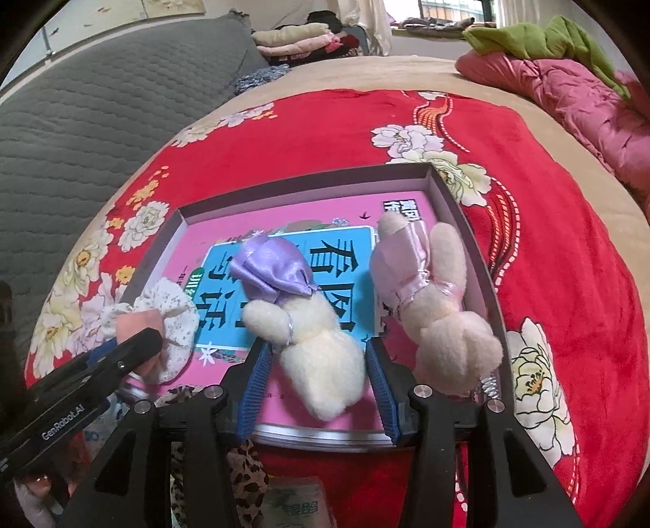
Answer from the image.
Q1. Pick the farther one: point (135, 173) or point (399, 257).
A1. point (135, 173)

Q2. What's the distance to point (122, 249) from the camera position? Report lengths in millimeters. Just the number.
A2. 284

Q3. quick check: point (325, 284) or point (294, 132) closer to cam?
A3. point (325, 284)

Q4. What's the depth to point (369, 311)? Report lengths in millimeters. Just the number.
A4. 163

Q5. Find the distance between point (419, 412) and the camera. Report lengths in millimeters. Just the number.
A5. 62

